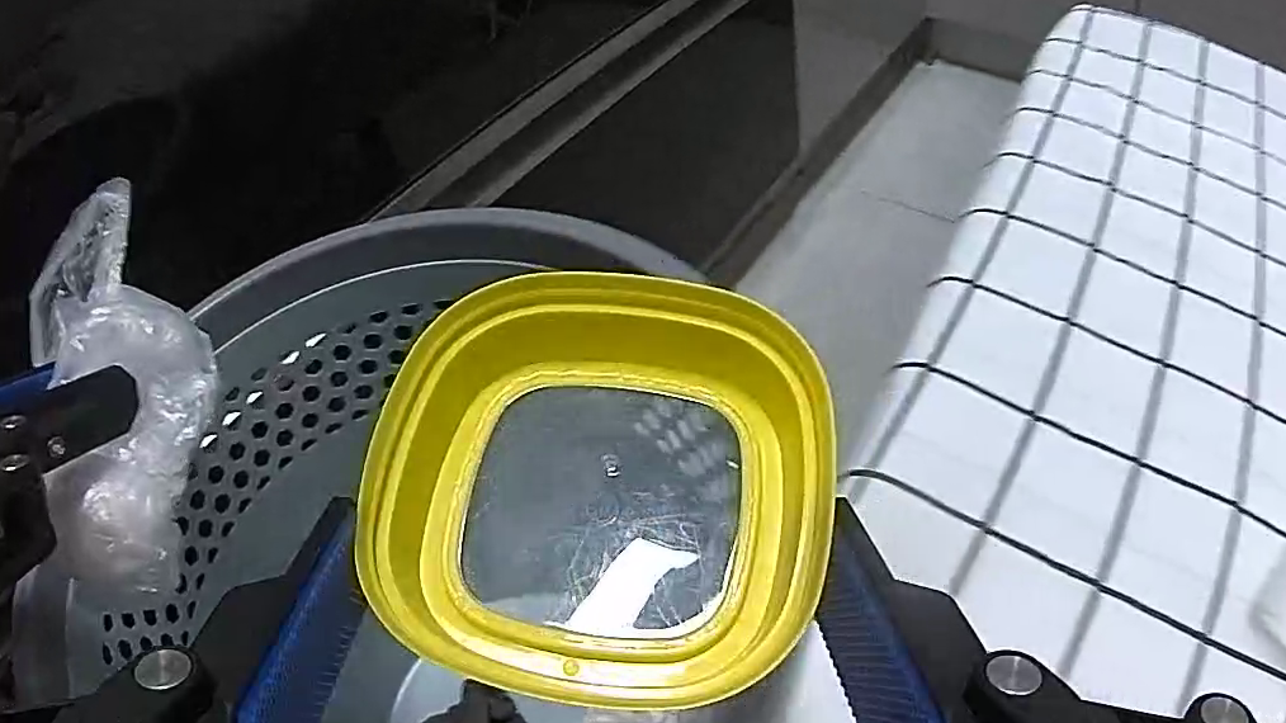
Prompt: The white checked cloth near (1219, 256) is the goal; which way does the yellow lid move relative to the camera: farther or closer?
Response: farther

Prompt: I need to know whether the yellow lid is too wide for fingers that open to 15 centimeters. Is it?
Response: no

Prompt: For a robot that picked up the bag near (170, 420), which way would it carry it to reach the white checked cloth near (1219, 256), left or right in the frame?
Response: right

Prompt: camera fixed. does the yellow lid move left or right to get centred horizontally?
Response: right

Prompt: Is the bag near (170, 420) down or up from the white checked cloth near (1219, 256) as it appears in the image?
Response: down

